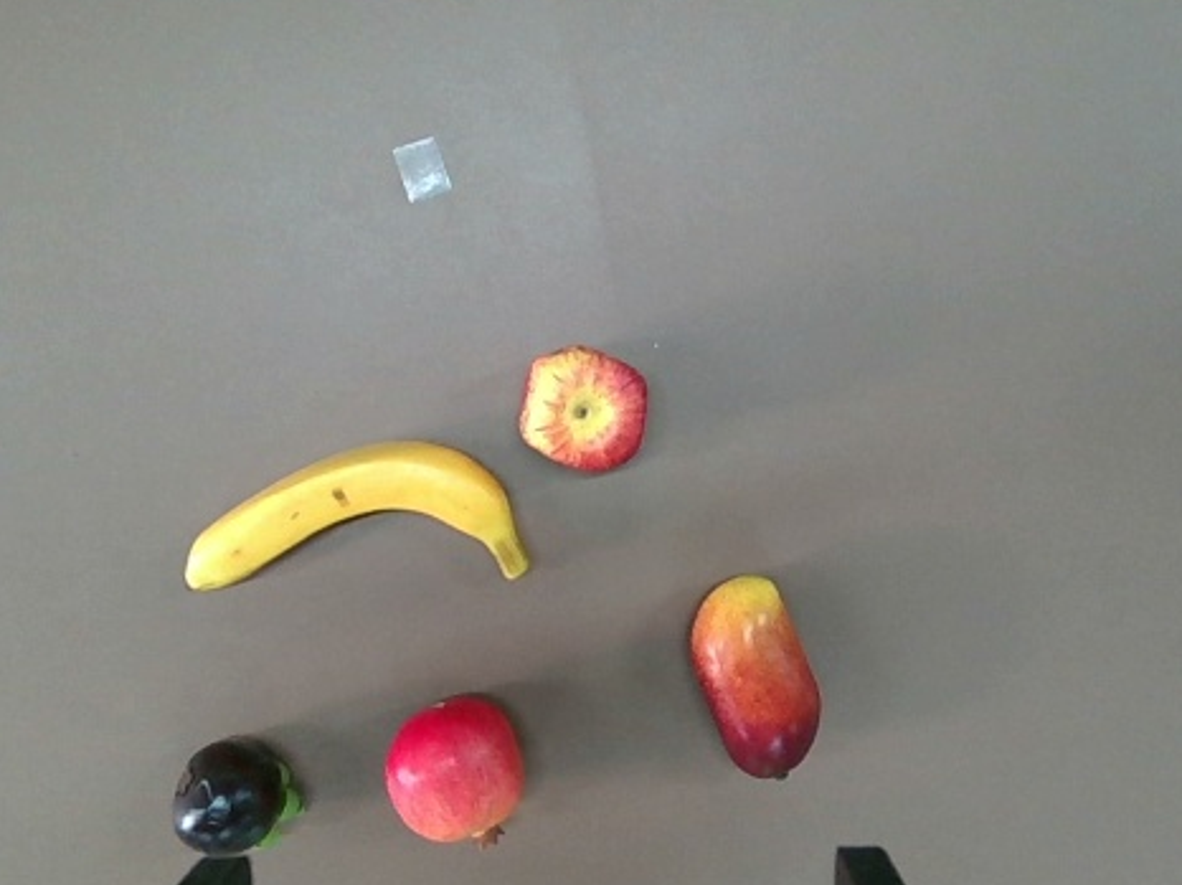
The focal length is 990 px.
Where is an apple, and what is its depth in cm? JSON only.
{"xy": [582, 419], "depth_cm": 50.5}
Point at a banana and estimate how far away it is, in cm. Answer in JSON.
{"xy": [422, 478], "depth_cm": 53.5}
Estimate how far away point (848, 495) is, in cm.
58.8
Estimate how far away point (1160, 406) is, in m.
0.593
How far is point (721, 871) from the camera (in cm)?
63.0
